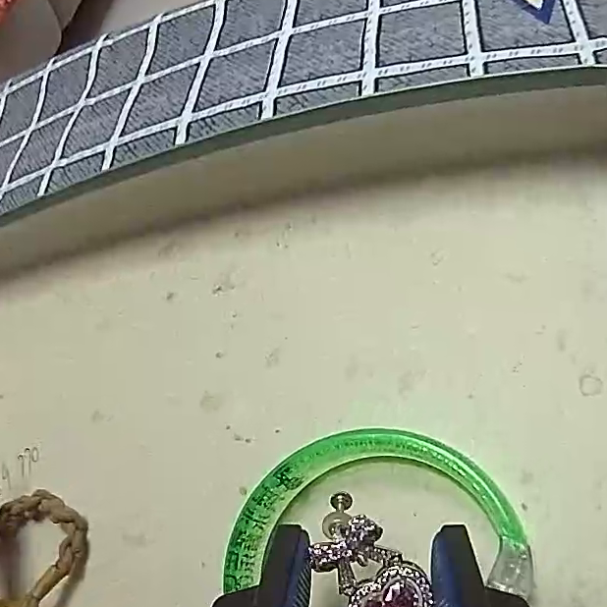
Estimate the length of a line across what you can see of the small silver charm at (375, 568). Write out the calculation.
Real size ≈ 1.7 cm
Endpoints: (345, 598), (395, 550)
Size in the image = √((395 - 345)² + (598 - 550)²) = 69 px
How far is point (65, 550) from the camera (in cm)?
16.7
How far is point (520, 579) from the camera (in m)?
0.132
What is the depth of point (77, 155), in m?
0.239
